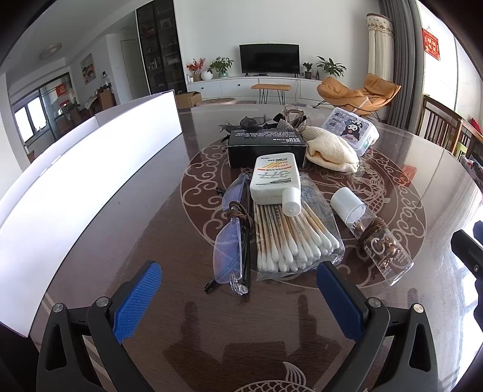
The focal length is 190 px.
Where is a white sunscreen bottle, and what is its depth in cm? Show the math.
Pixel: (276, 181)
Opposite edges: (250, 185), (300, 184)
Size in the image = sqrt((300 - 250)^2 + (185 - 184)^2) = 50 px
Physical size: about 4.8 cm
Distance from the camera = focal length * physical size / size in the image = 190 * 4.8 / 50 = 18.2 cm
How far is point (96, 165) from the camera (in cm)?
19.4
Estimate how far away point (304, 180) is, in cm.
20.2
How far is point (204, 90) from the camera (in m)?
2.516
